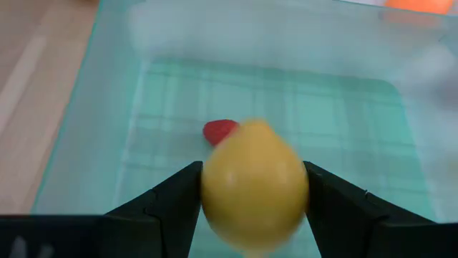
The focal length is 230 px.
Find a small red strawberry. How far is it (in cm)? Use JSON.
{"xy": [218, 128], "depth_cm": 15.7}
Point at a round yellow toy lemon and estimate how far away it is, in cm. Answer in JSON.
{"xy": [255, 182], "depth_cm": 7.5}
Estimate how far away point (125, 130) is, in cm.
16.6
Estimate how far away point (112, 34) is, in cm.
13.4
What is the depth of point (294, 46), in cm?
19.1
